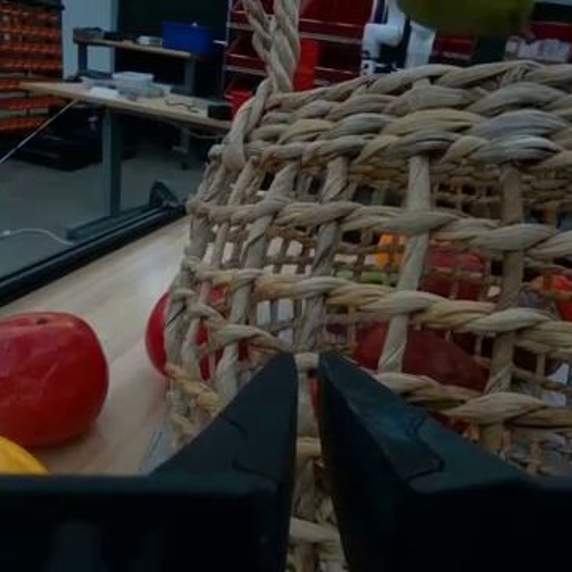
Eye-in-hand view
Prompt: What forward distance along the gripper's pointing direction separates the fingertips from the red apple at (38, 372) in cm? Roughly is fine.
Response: I'd say 15 centimetres.

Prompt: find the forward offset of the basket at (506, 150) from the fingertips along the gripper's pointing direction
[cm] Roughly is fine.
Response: It's 4 centimetres.

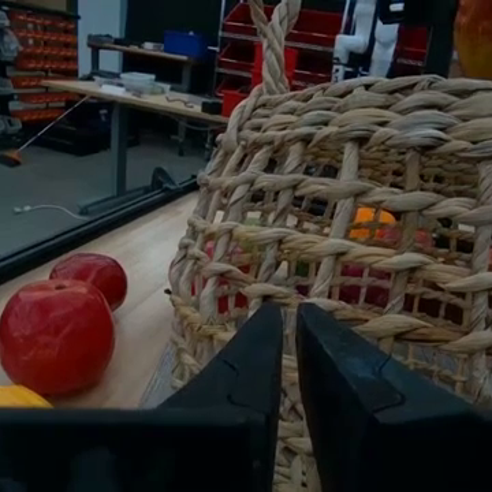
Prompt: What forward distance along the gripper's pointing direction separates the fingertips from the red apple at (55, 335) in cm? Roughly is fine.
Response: I'd say 15 centimetres.

